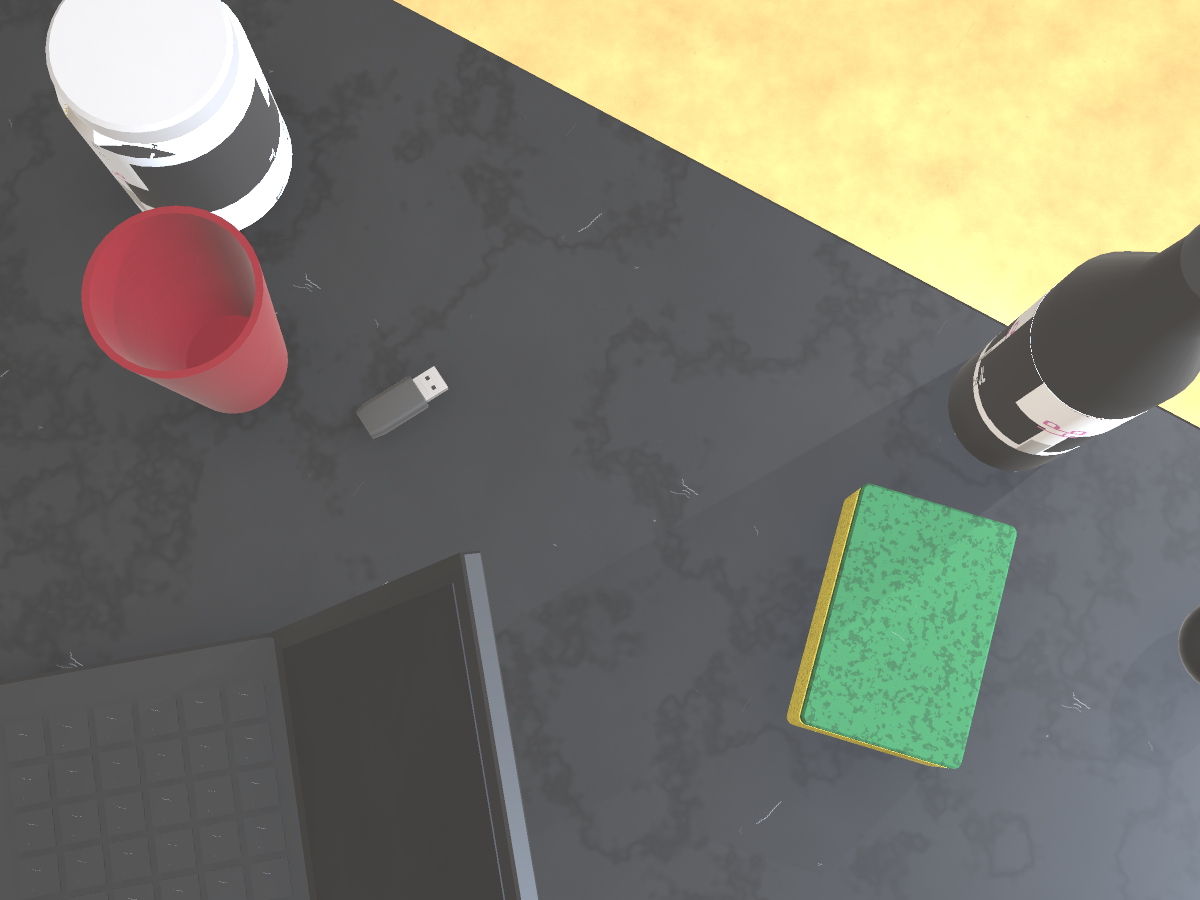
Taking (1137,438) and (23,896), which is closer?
(23,896)

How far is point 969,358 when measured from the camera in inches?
26.23

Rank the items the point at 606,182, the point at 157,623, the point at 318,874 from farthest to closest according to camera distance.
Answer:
1. the point at 606,182
2. the point at 157,623
3. the point at 318,874

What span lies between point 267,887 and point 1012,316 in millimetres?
935

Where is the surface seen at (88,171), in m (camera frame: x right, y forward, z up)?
(-0.242, 0.668, 0.132)

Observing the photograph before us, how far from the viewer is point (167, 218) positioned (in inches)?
21.84

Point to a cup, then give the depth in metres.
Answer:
(186, 308), 0.628 metres

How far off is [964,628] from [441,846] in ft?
0.805

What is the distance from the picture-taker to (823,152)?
1.332 m

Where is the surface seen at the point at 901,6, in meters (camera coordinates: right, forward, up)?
(0.291, 1.363, 0.428)

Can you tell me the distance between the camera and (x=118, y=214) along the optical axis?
665mm

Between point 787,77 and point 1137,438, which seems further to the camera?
point 787,77

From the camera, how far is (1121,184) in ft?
4.386

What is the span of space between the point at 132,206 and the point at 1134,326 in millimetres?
448

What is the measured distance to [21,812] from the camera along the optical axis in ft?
1.971

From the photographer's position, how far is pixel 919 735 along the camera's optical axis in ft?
1.942

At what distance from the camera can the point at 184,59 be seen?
1.812 feet

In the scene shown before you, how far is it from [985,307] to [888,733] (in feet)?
2.612

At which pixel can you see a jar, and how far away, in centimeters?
(172,103), 54.9 centimeters
